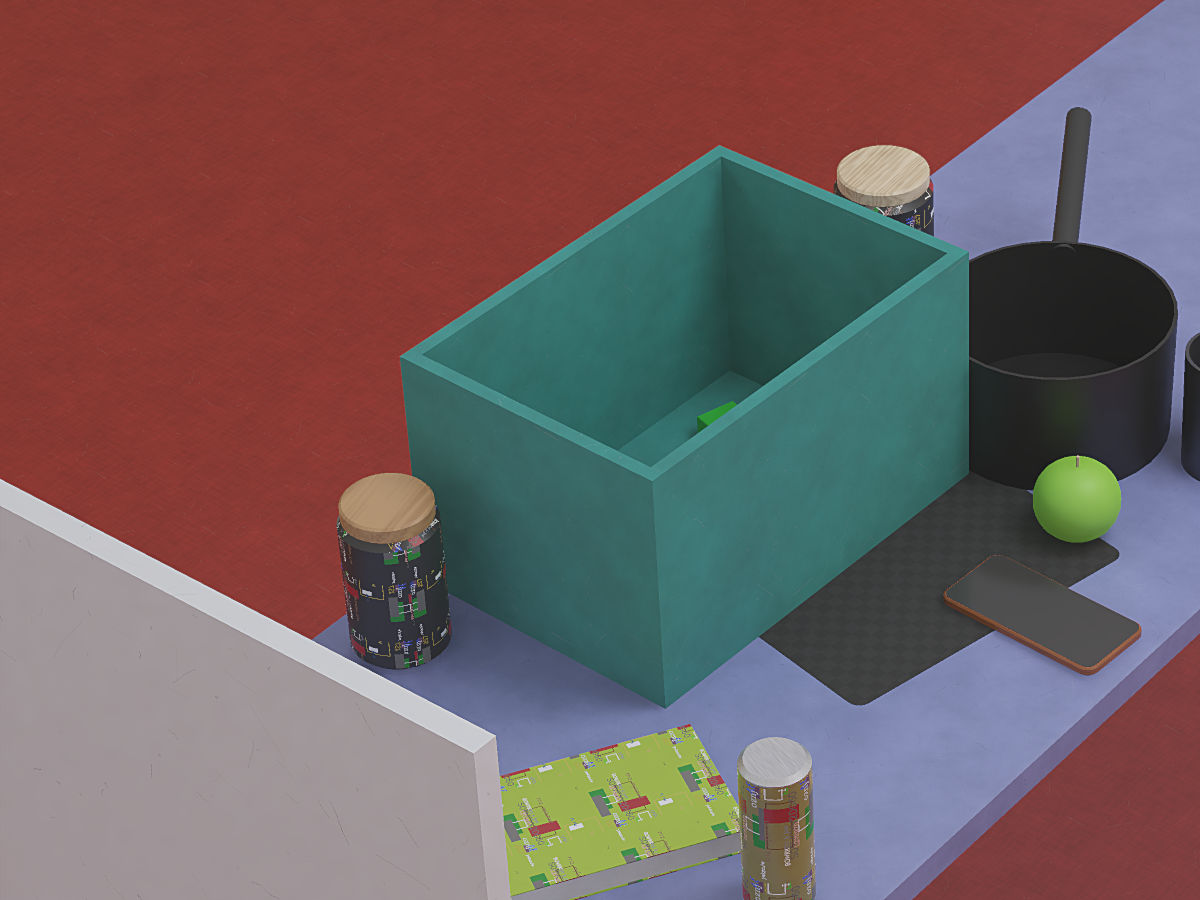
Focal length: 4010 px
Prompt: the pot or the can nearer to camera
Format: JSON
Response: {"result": "can"}

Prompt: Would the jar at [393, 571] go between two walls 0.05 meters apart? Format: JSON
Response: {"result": false}

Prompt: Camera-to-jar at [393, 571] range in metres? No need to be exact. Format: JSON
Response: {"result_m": 3.1}

